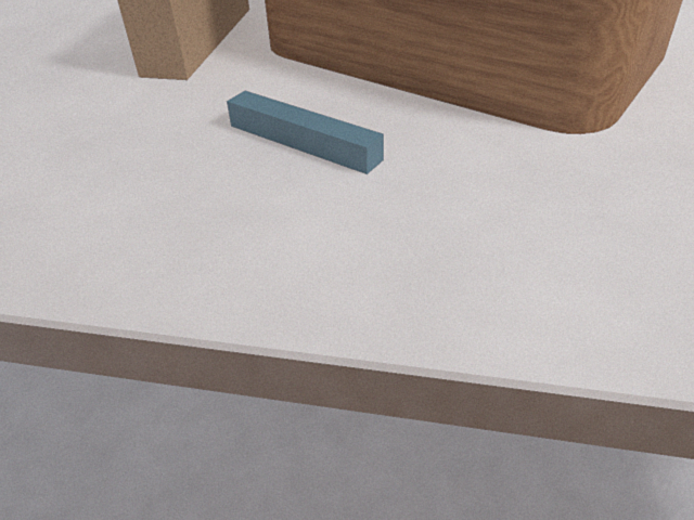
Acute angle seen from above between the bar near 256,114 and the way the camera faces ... 53 degrees
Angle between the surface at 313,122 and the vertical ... 89 degrees
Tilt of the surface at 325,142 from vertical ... 0 degrees
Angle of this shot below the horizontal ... 42 degrees
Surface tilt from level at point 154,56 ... 90 degrees
